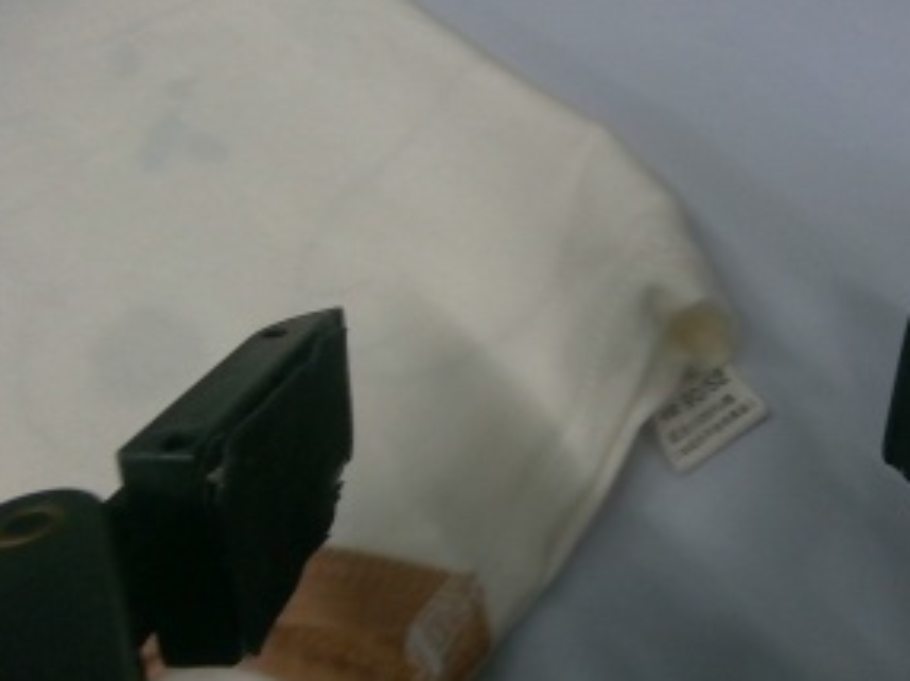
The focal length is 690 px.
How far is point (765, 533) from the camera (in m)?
0.110
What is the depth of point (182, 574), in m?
0.064
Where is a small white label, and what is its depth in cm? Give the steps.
Location: (707, 415)
Opposite edges: (656, 440), (744, 382)
Size in pixels = √((744 − 656)² + (440 − 382)²) = 105 px
Actual size ≈ 1.8 cm
Depth = focal length × actual size ÷ size in pixels = 690 × 1.8 ÷ 105 = 11.8 cm
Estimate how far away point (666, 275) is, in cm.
13.0
